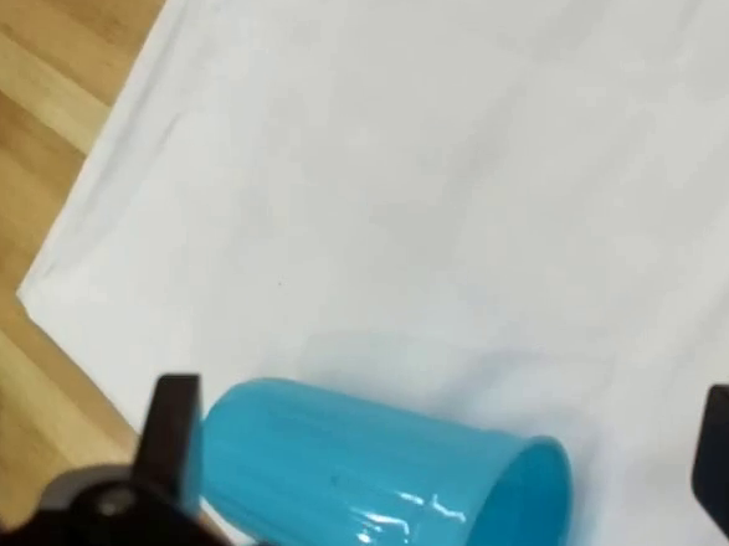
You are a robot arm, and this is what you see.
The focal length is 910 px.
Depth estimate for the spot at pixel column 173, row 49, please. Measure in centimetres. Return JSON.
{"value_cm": 41.1}
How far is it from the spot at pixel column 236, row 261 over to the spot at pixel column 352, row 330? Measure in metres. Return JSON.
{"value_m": 0.065}
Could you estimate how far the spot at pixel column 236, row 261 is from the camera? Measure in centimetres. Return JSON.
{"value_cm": 38.9}
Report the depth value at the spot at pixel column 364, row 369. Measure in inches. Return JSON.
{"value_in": 14.0}
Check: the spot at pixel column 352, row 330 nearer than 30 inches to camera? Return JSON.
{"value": true}
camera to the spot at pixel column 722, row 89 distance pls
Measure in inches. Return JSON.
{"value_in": 11.7}
